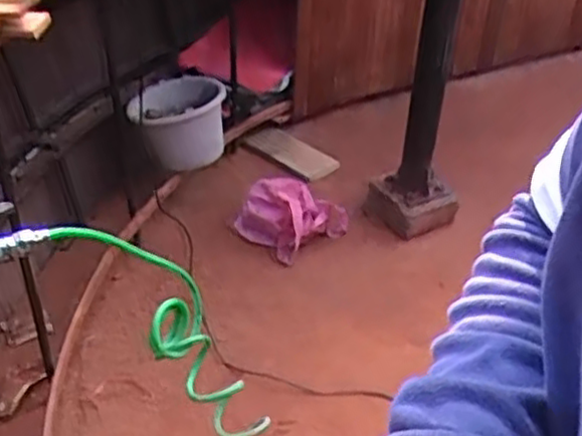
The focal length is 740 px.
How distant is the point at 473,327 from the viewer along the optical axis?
1.227 feet

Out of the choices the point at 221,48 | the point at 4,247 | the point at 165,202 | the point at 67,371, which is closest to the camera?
the point at 4,247

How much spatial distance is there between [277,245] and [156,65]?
0.670 metres

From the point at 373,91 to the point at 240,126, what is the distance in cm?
51.1

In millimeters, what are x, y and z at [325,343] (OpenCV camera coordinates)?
(79, 289, 1707)

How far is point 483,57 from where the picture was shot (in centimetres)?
259.0

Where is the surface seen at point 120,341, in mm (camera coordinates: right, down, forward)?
(-396, 285, 1710)

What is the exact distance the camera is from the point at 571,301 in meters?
0.310

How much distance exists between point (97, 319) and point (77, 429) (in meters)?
0.260

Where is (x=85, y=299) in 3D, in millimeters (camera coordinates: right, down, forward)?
(-458, 183, 1648)

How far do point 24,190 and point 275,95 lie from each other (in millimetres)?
774

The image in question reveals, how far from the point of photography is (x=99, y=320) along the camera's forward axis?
5.557 feet

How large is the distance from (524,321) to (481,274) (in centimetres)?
5.2

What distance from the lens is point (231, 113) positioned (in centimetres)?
206.4

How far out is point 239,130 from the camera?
6.922ft

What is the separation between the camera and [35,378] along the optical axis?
158.1cm

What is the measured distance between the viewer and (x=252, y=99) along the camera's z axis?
2123 mm

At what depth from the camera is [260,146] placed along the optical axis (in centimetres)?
215.0

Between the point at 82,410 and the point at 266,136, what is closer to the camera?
the point at 82,410

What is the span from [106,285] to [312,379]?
0.542 m

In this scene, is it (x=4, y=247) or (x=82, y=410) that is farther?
(x=82, y=410)

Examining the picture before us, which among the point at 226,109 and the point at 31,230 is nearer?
the point at 31,230

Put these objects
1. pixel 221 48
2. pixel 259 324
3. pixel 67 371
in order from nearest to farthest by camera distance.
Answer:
pixel 67 371
pixel 259 324
pixel 221 48
